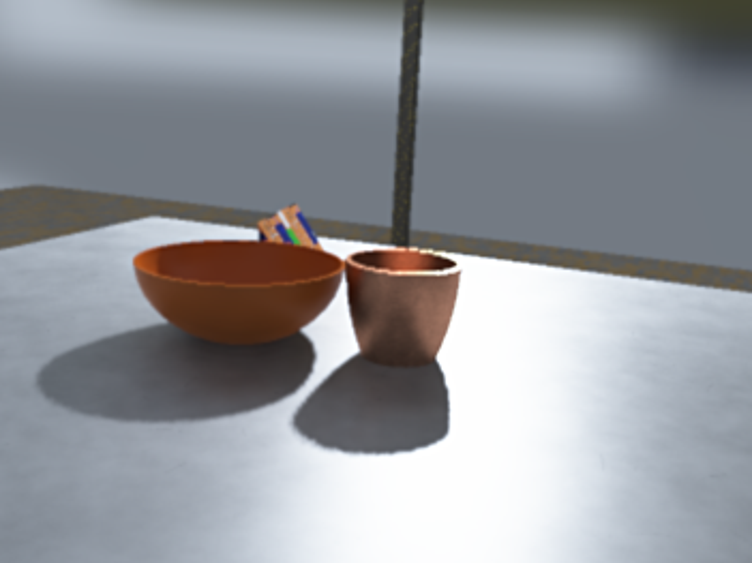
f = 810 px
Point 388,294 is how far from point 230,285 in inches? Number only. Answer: 4.4
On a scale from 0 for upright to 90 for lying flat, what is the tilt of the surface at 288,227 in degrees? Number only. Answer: 35
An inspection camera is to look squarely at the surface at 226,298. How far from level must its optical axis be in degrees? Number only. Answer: 13
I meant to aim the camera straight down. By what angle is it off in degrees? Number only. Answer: 76
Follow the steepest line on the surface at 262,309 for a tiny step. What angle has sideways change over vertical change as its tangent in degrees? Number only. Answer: 22
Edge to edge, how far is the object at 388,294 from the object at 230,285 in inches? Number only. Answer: 0.3
